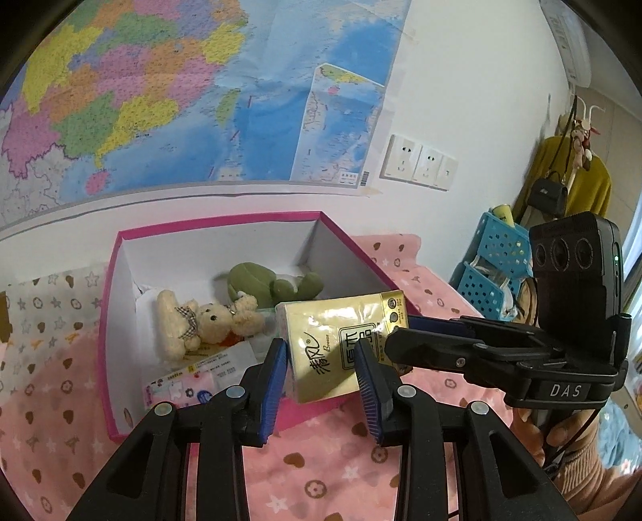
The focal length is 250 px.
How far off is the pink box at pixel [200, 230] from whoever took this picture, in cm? 28.4 centimeters.
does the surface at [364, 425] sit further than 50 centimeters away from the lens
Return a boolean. False
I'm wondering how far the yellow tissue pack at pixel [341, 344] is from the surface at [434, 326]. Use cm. 6.6 centimeters.
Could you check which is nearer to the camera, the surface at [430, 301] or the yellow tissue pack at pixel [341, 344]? The yellow tissue pack at pixel [341, 344].
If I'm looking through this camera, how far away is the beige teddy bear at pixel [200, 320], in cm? 22.8 centimeters.
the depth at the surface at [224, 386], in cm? 20.1 centimeters.
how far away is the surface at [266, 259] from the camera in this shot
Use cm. 37.5 centimeters.
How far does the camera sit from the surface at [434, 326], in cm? 14.6 centimeters.
